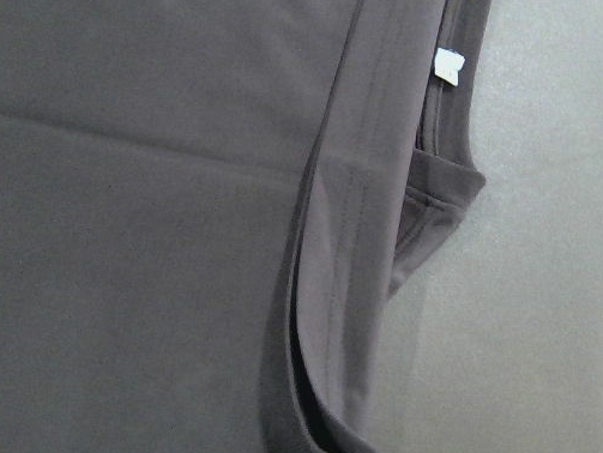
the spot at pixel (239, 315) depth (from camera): 20 cm
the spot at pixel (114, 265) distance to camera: 20 cm
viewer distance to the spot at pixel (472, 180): 23 cm
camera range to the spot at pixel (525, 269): 22 cm
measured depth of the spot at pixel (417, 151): 23 cm
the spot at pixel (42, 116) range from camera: 22 cm
